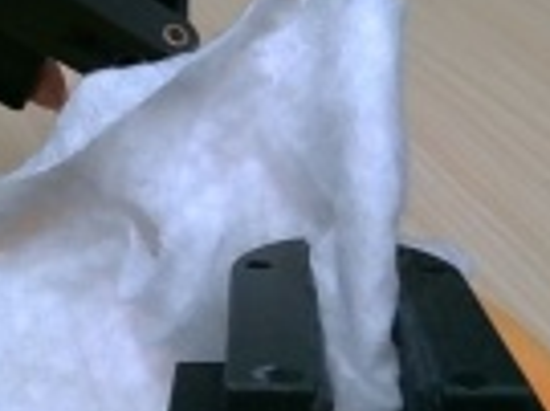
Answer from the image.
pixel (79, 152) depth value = 136 mm.
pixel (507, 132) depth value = 362 mm.
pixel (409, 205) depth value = 319 mm.
